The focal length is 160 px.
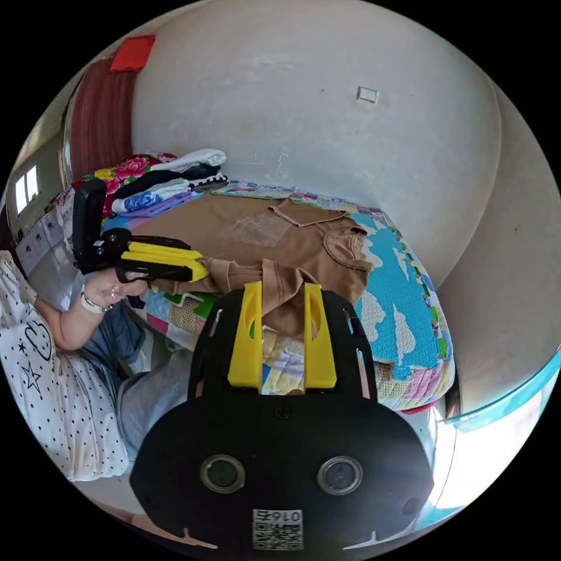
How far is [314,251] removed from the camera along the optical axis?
47.5 cm

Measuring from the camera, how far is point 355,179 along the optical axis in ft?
3.297

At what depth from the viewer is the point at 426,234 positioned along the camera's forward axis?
1089 mm

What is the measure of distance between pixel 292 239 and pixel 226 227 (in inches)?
9.96

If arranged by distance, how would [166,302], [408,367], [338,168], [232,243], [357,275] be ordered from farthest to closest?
[338,168]
[232,243]
[357,275]
[166,302]
[408,367]

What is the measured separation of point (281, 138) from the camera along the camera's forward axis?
3.062 feet

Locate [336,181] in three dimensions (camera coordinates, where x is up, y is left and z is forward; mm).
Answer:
(774, -409, 1060)

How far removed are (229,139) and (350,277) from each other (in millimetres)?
1444

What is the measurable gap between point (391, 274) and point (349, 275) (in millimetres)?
163

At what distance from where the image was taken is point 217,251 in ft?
1.462

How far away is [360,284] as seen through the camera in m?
0.378

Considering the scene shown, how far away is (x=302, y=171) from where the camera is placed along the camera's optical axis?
3.534 ft

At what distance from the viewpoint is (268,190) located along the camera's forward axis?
3.659 feet

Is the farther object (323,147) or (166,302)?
(323,147)

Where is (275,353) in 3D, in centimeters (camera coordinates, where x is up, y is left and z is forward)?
(-13.4, 1.4, 30.3)

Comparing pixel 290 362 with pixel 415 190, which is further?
pixel 415 190

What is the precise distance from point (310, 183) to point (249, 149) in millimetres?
570

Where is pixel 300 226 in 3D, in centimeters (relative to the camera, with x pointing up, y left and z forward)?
(22.1, -6.7, 60.2)

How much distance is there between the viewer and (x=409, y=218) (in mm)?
1060

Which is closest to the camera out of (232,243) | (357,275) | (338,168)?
(357,275)

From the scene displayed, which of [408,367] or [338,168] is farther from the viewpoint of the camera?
[338,168]

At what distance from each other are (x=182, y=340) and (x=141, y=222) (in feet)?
2.397

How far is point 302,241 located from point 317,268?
0.147 m
